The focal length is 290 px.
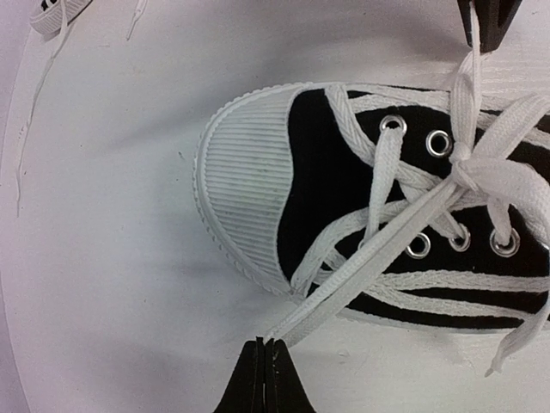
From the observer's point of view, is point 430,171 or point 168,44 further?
point 168,44

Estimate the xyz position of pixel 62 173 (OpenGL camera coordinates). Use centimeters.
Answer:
(-18.2, 2.5, -21.5)

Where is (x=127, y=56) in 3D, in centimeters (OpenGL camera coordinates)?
(-11.2, 11.6, -19.6)

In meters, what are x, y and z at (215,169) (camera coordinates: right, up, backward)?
(-0.020, 0.012, -0.112)

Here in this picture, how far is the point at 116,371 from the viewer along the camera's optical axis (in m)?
0.182

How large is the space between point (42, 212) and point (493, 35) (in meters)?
0.360

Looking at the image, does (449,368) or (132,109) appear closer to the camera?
(449,368)

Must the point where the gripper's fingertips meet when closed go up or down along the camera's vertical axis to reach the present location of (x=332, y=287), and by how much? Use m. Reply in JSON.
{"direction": "up", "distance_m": 0.025}

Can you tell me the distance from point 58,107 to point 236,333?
10.43 inches

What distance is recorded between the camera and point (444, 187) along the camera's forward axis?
2.84 inches

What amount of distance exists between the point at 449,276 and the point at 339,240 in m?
0.038

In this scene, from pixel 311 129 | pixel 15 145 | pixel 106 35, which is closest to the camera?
pixel 311 129

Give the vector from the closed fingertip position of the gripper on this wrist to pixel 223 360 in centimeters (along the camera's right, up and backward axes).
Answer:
(-2.6, -4.0, -5.8)

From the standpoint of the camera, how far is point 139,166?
180 millimetres

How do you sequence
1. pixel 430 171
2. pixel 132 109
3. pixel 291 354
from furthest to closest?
pixel 132 109
pixel 291 354
pixel 430 171

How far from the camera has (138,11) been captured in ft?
0.651

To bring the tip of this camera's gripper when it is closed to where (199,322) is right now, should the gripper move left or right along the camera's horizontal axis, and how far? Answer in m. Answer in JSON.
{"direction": "left", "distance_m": 0.040}

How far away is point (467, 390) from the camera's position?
0.344ft

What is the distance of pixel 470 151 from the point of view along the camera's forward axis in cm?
6.8

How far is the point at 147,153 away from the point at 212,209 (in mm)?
94

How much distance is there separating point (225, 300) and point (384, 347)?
0.286ft

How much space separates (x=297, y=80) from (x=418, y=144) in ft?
0.288

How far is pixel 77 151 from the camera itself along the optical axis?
0.208 metres

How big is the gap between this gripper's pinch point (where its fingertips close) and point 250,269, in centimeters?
3.1

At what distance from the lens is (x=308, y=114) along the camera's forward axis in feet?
0.325

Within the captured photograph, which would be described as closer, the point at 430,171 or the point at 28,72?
the point at 430,171

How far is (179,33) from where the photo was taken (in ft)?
0.586
